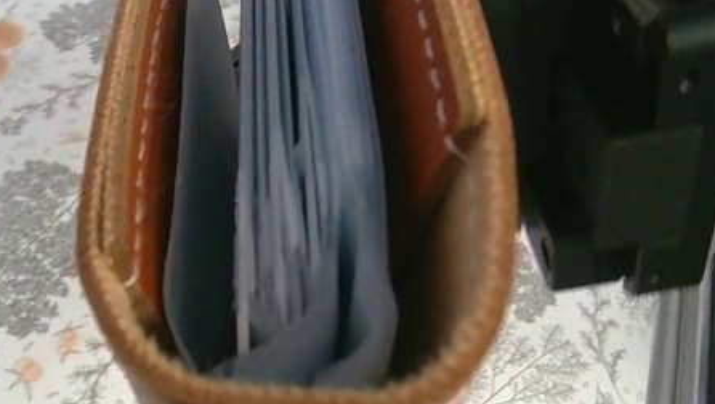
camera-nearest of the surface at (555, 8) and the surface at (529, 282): The surface at (555, 8).
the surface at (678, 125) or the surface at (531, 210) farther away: The surface at (531, 210).
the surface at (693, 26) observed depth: 0.106m.
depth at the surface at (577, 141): 0.132m.
